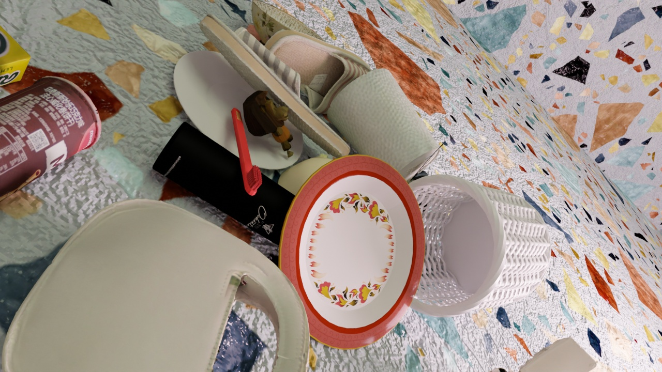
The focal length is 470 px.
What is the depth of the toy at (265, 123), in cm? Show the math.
Endpoints: (244, 101), (293, 138)
Physical span ≈ 8.2 cm
Apparent span = √((293 − 244)² + (138 − 101)²) = 61 px
Depth = focal length × physical span / apparent span = 470 × 8.2 / 61 = 63.2 cm
